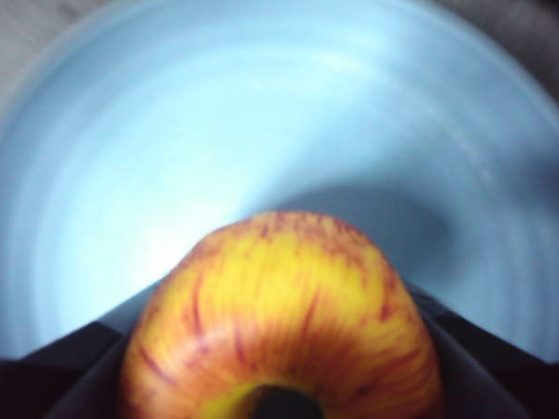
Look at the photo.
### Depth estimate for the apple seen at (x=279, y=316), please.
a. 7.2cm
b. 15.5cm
a

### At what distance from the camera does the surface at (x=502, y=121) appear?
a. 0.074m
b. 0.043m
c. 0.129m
c

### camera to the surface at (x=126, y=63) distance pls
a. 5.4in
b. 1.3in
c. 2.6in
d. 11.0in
a

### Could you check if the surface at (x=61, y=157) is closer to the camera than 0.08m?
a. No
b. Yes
a

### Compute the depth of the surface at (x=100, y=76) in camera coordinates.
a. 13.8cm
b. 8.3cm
a

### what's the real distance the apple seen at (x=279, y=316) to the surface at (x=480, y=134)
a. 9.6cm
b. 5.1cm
a

